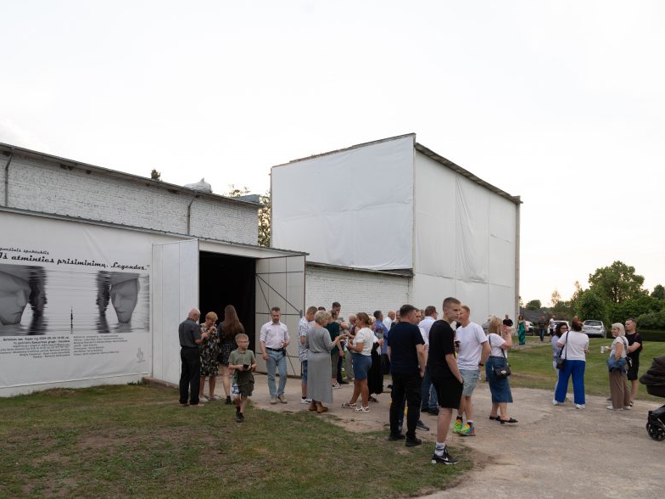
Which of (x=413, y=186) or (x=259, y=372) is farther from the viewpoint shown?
(x=413, y=186)

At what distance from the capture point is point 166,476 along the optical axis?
217 inches

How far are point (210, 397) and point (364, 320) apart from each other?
10.2 feet

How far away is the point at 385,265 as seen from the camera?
2377 cm

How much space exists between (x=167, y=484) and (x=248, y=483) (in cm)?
79

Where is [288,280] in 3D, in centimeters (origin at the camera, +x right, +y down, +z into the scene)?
(-118, 84, 1483)

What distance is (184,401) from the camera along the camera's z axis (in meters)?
9.38

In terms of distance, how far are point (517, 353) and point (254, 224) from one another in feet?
43.1

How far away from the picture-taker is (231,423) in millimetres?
7974

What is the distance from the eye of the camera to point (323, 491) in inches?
207

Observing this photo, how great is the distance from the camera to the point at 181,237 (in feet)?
41.9

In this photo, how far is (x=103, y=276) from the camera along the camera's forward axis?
1136 cm

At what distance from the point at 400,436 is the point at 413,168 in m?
17.0

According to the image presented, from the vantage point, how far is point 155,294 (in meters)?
12.2

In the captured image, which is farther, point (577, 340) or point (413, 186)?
point (413, 186)

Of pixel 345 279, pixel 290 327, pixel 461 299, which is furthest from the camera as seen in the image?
pixel 461 299

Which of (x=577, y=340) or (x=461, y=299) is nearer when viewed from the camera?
(x=577, y=340)

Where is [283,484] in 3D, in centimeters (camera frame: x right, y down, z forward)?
(-48, 232, 540)

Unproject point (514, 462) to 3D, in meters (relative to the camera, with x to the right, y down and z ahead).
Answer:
(2.14, 2.51, 6.51)

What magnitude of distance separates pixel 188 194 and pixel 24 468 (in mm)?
15260

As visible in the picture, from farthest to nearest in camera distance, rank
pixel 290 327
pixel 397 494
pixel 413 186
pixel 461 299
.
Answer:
pixel 461 299, pixel 413 186, pixel 290 327, pixel 397 494

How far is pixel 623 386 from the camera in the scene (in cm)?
1008

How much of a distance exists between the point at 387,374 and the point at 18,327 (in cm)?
880
